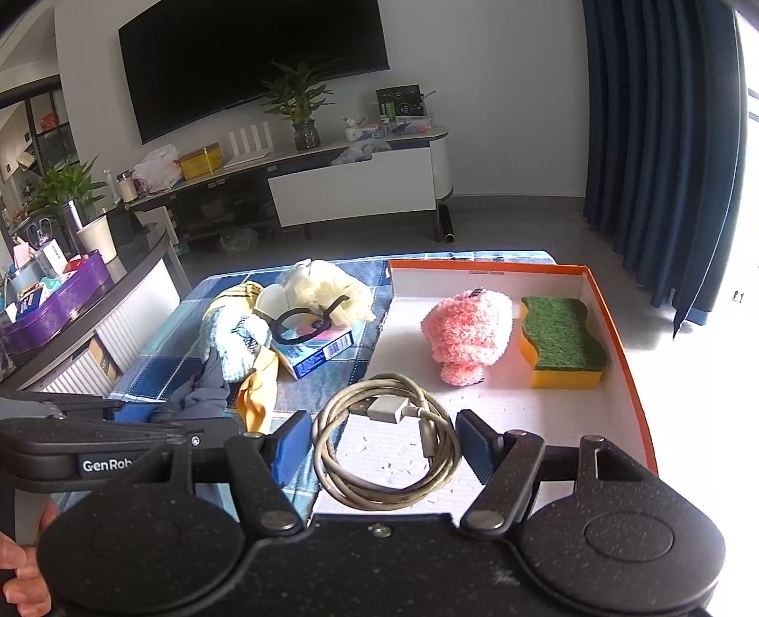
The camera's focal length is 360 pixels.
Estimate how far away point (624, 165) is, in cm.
101.2
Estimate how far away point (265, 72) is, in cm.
120.8
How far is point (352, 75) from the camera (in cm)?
123.4
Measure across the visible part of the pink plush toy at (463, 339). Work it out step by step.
Real span ≈ 7.3 cm
Opposite edges: (432, 352), (512, 319)
Span in the image = √((512 − 432)² + (352 − 319)²) = 87 px
